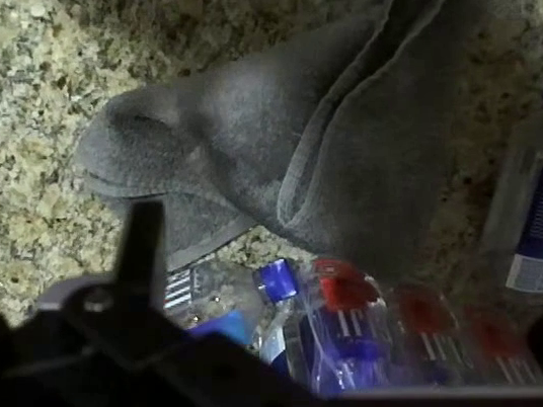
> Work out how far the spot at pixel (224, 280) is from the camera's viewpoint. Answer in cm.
58 cm from the camera.
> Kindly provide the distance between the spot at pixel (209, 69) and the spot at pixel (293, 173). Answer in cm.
I get 11 cm.
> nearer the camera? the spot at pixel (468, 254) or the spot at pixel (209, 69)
The closer one is the spot at pixel (209, 69).
